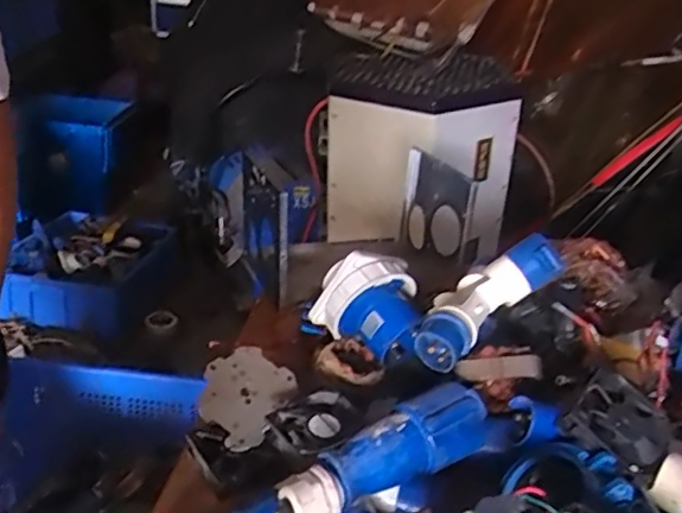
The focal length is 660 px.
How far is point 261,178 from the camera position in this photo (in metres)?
0.93

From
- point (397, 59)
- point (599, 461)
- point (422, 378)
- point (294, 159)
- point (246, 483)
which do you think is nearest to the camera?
point (599, 461)

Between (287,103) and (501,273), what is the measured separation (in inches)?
55.64

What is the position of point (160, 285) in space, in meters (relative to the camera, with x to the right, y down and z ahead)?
(-0.622, 0.100, 2.276)

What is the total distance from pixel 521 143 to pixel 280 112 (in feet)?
2.35

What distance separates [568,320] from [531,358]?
72 millimetres

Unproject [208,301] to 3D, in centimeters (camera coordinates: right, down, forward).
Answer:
(-45.9, 15.3, 227.9)

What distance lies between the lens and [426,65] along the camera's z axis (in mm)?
1612

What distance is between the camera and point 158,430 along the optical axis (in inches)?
50.81

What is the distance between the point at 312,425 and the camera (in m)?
0.60

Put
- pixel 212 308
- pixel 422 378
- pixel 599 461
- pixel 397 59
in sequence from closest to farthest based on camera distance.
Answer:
pixel 599 461, pixel 422 378, pixel 397 59, pixel 212 308

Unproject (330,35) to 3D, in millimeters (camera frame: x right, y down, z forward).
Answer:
(-30, -620, 1845)

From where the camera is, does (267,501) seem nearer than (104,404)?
Yes

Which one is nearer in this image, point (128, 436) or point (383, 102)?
point (128, 436)

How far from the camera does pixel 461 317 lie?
64.5 cm

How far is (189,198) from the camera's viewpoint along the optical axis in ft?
7.55

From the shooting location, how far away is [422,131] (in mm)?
1427

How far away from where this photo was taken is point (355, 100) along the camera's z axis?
1.50 meters

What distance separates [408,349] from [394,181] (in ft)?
2.70

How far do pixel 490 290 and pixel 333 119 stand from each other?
0.97 meters

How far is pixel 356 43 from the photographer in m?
1.80

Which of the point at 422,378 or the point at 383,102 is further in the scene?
the point at 383,102

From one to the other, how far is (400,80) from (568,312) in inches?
42.99
